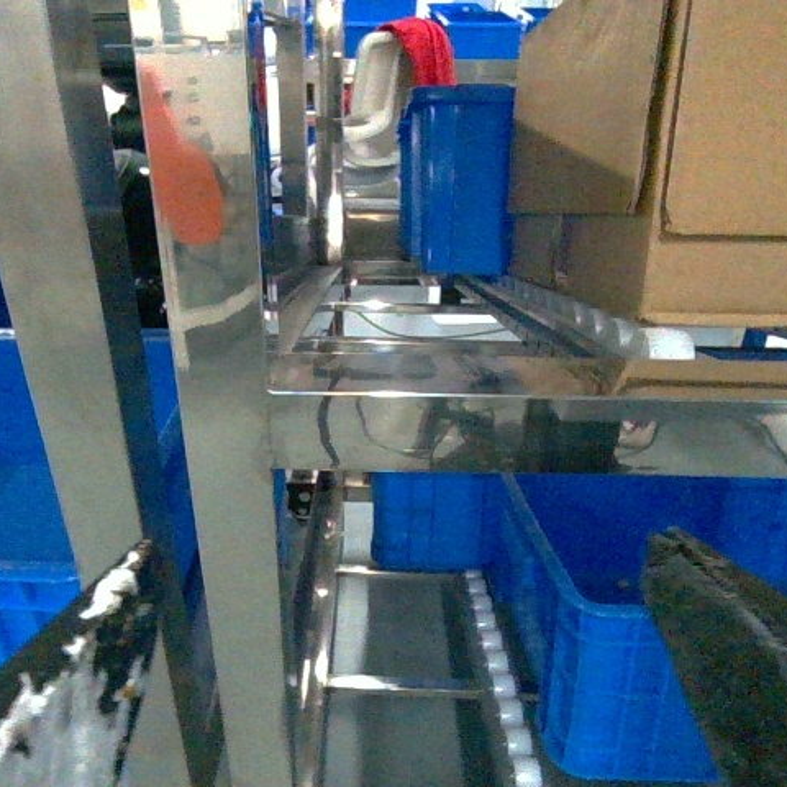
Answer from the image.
Q1. Give the two-axis move, ignoring depth, that centers the gripper on the box at [732, 146]. A rough figure will do.
A1. 17 cm right and 2 cm up

Q2. left shift needed to align gripper with the shelf post at [223, 410]?
A2. yep

Q3. Tell me whether the jaws would still fall short of the box at [732, 146] once pushed 40 cm along their axis.
A3. nope

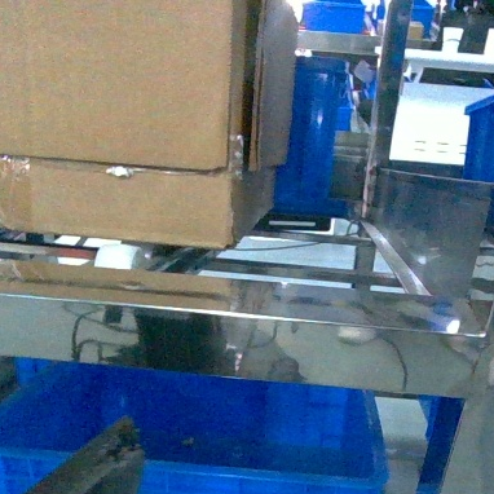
Q4. Give the two-axis move, ignoring depth, that centers the gripper on the box at [56, 91]. A rough figure will do.
A4. 15 cm left and 4 cm up

Q5. Tell me whether the jaws would still fall short of the box at [56, 91] once pushed 30 cm along their axis.
A5. nope

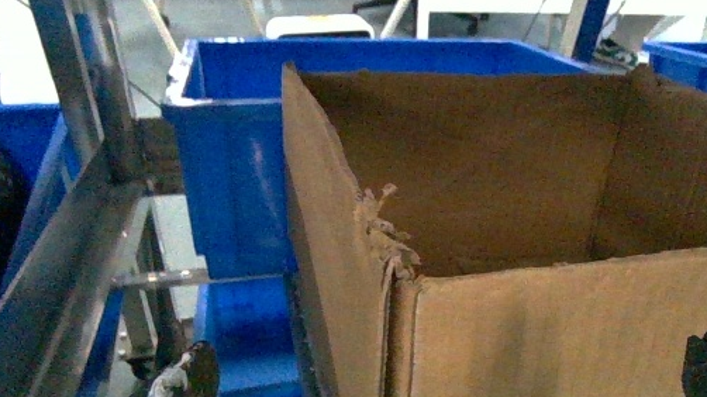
Q6. Give the two-axis move, ignoring depth, that centers the gripper on the box at [579, 372]. A rough figure will do.
A6. 5 cm right and 7 cm down

Q7. Tell me whether the jaws would still fall short of the box at [579, 372] once pushed 15 cm along their axis.
A7. nope

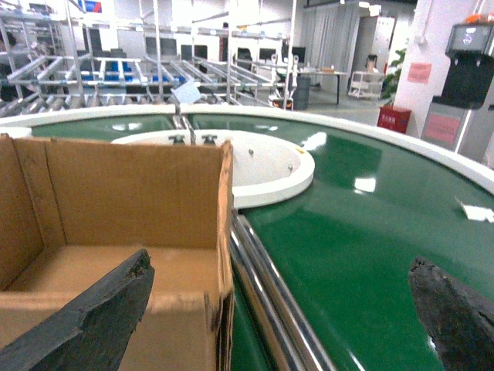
Q8. Tell me whether the jaws would still fall short of the shiny rail at [264, 284] once pushed 50 cm along their axis.
A8. nope

